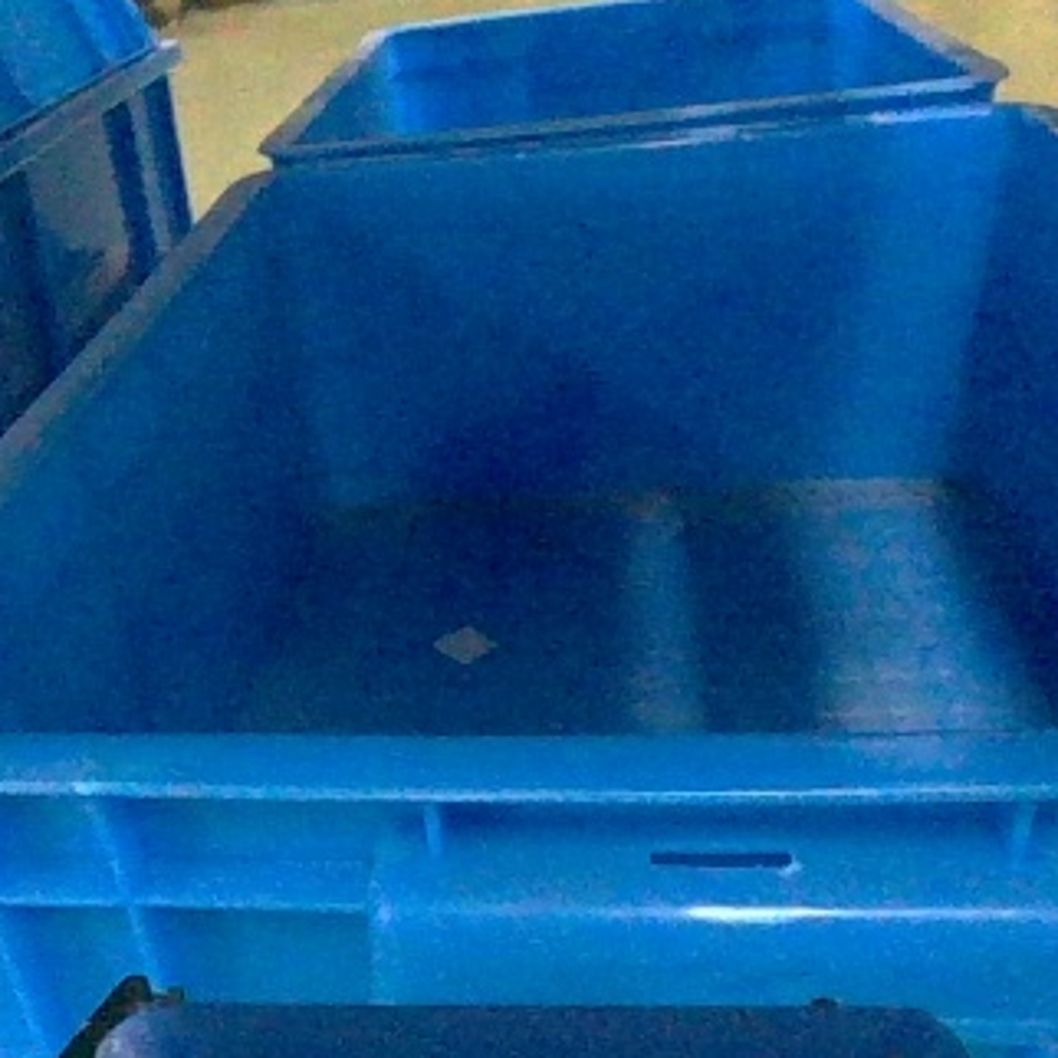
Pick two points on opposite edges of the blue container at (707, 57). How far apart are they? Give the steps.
Physical size ≈ 32.0 cm
Endpoints: (312, 97), (939, 34)
Size in pixels = √((939 − 312)² + (97 − 34)²) = 630 px
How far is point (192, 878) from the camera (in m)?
0.212
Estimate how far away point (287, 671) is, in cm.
52.2
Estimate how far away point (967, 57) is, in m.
0.585
